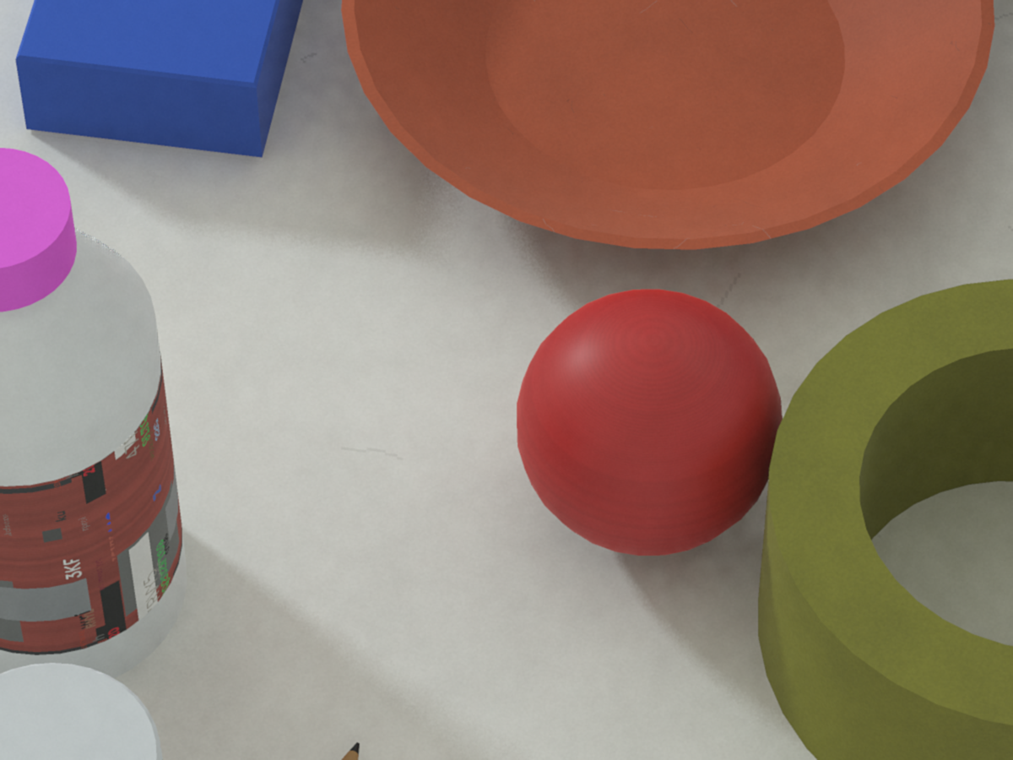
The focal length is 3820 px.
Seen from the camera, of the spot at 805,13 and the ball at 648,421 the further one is the spot at 805,13.
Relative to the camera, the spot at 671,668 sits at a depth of 81 cm.
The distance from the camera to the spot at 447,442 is 85 cm.
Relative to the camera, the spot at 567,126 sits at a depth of 90 cm.
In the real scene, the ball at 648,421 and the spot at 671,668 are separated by 6 cm, point to point.
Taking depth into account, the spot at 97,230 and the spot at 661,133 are 13 cm apart.
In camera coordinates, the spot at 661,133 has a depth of 89 cm.
